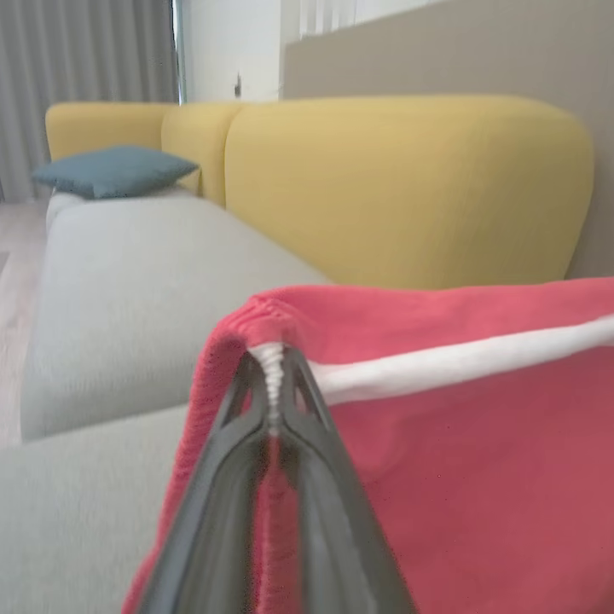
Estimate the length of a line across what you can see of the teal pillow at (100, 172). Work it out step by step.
Physical span ≈ 64.5 cm
Endpoints: (33, 177), (198, 167)
Span in the image = √((198 - 33)² + (177 - 167)²) = 165 px
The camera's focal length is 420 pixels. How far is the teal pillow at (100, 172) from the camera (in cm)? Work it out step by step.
Depth = focal length · physical span / span in the image = 420 · 64.5 / 165 = 164.2 cm
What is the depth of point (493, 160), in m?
0.580
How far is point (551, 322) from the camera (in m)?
0.150
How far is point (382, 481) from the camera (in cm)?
13.8
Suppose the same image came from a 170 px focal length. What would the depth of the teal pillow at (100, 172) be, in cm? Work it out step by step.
Depth = focal length · physical span / span in the image = 170 · 64.5 / 165 = 66.5 cm
